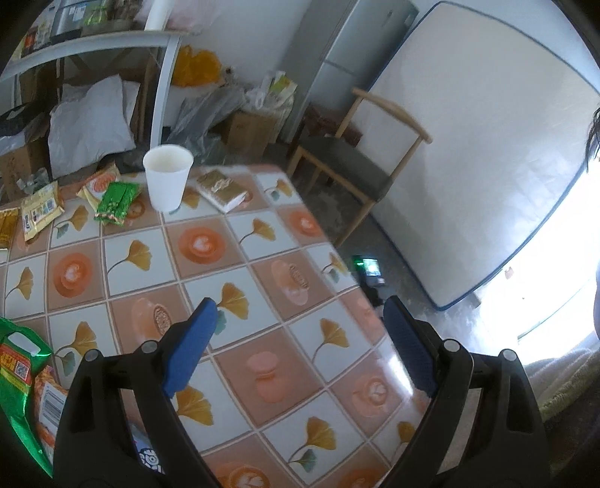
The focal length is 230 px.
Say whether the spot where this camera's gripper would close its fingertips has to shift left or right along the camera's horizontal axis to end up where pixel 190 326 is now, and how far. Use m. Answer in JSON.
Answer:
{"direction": "left", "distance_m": 0.046}

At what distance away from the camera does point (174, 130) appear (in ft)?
3.602

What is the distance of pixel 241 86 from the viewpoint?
1343 millimetres

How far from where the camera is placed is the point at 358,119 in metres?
1.536

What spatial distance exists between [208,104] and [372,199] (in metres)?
1.014

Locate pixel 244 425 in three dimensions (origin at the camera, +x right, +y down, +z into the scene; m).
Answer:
(-0.058, 0.190, 0.173)

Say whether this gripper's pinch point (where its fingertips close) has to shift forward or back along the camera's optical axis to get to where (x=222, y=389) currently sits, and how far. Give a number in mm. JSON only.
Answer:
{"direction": "forward", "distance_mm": 62}

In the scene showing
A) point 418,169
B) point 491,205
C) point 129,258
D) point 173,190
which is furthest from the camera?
point 418,169

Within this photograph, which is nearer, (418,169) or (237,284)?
(237,284)

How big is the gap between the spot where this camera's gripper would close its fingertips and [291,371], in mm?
161

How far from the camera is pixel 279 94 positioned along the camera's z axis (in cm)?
146.3

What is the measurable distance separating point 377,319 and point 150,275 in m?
0.349

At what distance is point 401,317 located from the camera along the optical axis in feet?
0.303

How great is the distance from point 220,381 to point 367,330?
8.70 inches

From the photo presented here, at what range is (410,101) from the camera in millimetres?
1187

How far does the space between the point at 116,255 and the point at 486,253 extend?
56.25 inches

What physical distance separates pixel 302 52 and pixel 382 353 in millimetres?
1956

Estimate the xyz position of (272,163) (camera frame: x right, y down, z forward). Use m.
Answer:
(-0.196, -0.507, 1.477)

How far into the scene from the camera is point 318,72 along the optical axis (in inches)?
51.21

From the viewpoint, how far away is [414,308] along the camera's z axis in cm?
113.0

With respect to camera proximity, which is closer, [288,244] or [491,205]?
[288,244]

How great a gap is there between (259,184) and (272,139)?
1.329 meters

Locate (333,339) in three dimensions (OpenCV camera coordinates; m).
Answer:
(0.044, 0.135, 0.289)

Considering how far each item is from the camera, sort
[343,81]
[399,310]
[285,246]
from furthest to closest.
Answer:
[343,81] → [285,246] → [399,310]

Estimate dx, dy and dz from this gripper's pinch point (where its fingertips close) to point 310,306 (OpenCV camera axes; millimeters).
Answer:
(13, 59, 181)

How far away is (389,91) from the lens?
1295 mm
